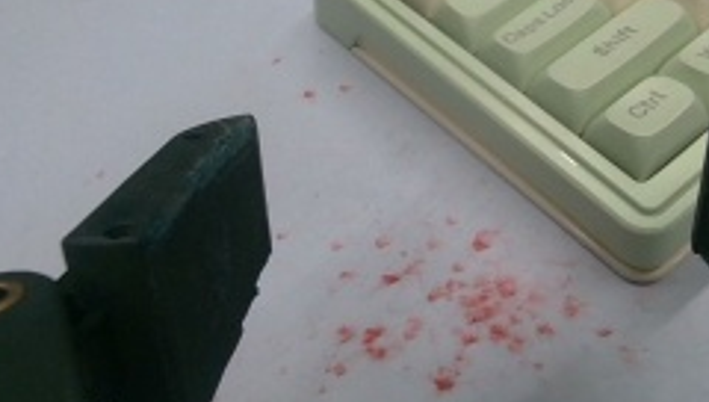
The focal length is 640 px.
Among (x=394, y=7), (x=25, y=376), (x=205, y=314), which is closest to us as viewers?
(x=25, y=376)

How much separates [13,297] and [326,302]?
0.091m

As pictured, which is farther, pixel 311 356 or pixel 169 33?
pixel 169 33

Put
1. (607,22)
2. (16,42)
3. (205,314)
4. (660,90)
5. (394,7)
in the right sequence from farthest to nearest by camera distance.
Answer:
(16,42) → (394,7) → (607,22) → (660,90) → (205,314)

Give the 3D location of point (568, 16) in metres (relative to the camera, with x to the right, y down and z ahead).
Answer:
(0.053, -0.045, 0.150)

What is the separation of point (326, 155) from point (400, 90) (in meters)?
0.030

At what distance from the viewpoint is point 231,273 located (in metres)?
0.095

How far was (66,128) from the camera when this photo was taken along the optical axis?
23.7 cm

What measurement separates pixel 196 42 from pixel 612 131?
0.544 feet

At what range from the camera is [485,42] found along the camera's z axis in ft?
0.516

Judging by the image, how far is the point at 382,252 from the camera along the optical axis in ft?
0.540

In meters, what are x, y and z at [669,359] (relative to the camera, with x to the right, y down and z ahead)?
(0.066, 0.033, 0.126)

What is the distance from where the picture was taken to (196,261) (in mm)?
86

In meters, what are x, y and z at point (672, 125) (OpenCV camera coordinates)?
(0.067, -0.016, 0.126)

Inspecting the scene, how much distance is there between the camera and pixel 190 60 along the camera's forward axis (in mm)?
239

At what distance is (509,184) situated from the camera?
0.538 ft

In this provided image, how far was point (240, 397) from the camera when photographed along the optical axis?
0.154m

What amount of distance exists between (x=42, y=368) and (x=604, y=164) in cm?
10.9

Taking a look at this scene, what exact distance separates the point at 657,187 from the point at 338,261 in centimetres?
8.1

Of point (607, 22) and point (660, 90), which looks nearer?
point (660, 90)

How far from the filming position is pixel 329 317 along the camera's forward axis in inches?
6.25
